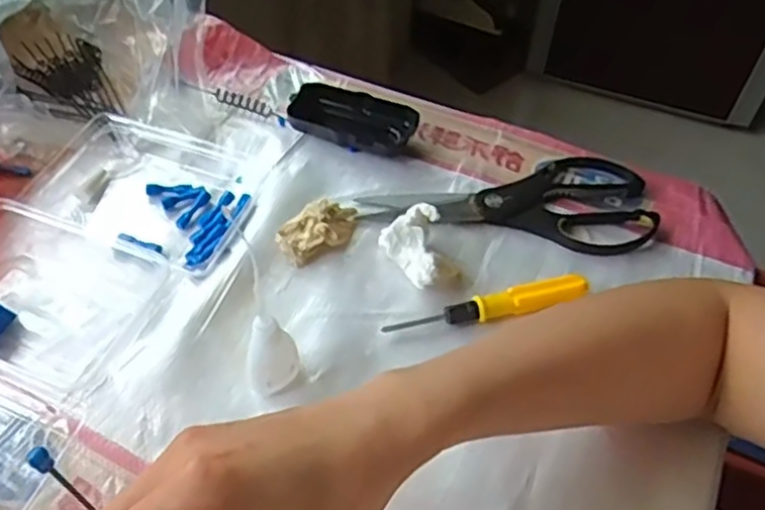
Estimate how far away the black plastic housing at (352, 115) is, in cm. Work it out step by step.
Edges: (290, 99), (411, 137)
True size across the line of sight ≈ 10.9 cm
Size in the image = √((411 − 290)² + (137 − 99)²) = 127 px
Focal length ≈ 700 px
Distance from the camera = focal length × true size / size in the image = 700 × 10.9 / 127 = 60.1 cm
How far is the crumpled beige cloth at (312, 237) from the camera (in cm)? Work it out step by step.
Edges: (279, 247), (356, 212)
True size across the line of sight ≈ 6.3 cm
Size in the image = √((356 − 279)² + (247 − 212)²) = 85 px
Distance from the camera = focal length × true size / size in the image = 700 × 6.3 / 85 = 51.9 cm
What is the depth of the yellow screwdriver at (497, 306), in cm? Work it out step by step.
Edges: (384, 332), (588, 282)
True size across the line of sight ≈ 14.3 cm
Size in the image = √((588 − 384)² + (332 − 282)²) = 210 px
Distance from the camera = focal length × true size / size in the image = 700 × 14.3 / 210 = 47.7 cm
